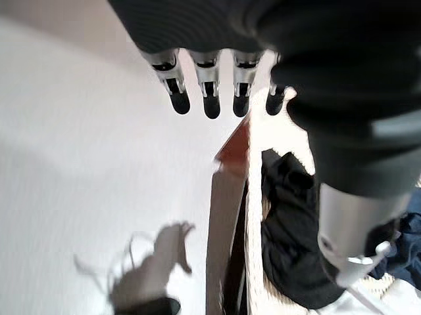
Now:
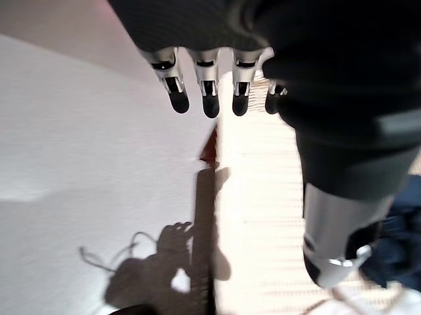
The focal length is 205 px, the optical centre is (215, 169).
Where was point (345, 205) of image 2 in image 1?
on the gripper
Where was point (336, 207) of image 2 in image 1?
on the gripper
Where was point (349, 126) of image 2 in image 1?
on the gripper
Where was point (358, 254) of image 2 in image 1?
on the gripper
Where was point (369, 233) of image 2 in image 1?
on the gripper
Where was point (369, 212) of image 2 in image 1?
on the gripper
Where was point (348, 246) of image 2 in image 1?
on the gripper
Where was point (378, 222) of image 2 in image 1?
on the gripper
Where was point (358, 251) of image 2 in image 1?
on the gripper
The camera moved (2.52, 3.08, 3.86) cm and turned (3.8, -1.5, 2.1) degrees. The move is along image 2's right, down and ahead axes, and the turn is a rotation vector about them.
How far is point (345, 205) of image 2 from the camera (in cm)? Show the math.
In image 1: it moves with the camera, so can't triangulate
Depth by eye ~ 6.7 cm
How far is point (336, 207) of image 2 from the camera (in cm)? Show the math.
In image 1: it moves with the camera, so can't triangulate
Depth by eye ~ 7.0 cm
